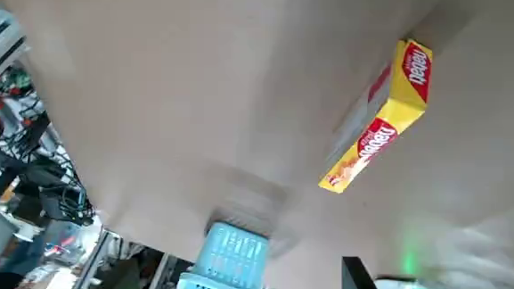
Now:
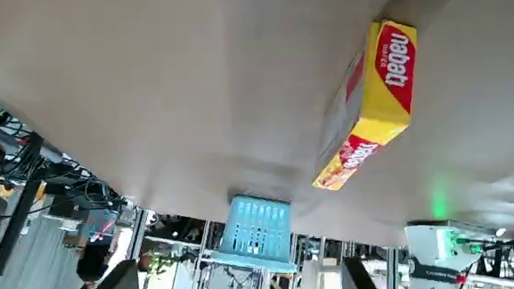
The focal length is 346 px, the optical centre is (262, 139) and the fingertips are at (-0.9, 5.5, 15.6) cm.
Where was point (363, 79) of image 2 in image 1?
[391, 75]
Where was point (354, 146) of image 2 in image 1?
[374, 131]
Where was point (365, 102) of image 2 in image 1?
[393, 88]
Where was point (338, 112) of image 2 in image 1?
[357, 115]
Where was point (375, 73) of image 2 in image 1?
[402, 71]
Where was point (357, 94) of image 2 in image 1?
[383, 89]
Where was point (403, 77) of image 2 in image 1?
[422, 78]
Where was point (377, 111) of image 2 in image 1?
[402, 96]
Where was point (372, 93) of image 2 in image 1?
[399, 84]
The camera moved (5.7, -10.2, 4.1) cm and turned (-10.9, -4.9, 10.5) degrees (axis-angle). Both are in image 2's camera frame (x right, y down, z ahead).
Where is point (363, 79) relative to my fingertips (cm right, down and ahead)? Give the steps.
Same point in image 1: (391, 75)
Lens distortion: small
Without the rotation = (391, 75) rotated by (10.9, 4.9, -10.5) degrees = (414, -28)
Disparity in y = -28 − 79 = -107 px
Pixels from centre = -28 − 139 = -167 px
Depth = (focal length × move down − pixels from centre × move ahead) / disparity = (346 × (-10.2) − (-167) × 4.1) / (-107) = (-3529.2 − (-684.7)) / (-107) = -2844.5 / (-107) = 26.6 cm
Right of the camera = (x − centre x) × depth / focal length = (363 − 262) × 26.6 / 346 = 7.8 cm
Down from the camera = (y − centre y) × depth / focal length = (79 − 139) × 26.6 / 346 = -4.6 cm
Offset = (right, down, depth) − fingertips = (7.8, -4.6, 26.6) − (-0.9, 5.5, 15.6) = (8.7, -10.1, 11.0) cm
Between the fingers? no
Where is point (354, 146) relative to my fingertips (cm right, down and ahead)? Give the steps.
Same point in image 1: (374, 131)
Lens distortion: small
Without the rotation = (374, 131) rotated by (10.9, 4.9, -10.5) degrees = (402, 38)
Disparity in y = 38 − 146 = -108 px
Pixels from centre = 38 − 139 = -101 px
Depth = (focal length × move down − pixels from centre × move ahead) / disparity = (346 × (-10.2) − (-101) × 4.1) / (-108) = (-3529.2 − (-414.1)) / (-108) = -3115.1 / (-108) = 28.8 cm
Right of the camera = (x − centre x) × depth / focal length = (354 − 262) × 28.8 / 346 = 7.7 cm
Down from the camera = (y − centre y) × depth / focal length = (146 − 139) × 28.8 / 346 = 0.6 cm
Offset = (right, down, depth) − fingertips = (7.7, 0.6, 28.8) − (-0.9, 5.5, 15.6) = (8.6, -4.9, 13.2) cm
Between the fingers? no
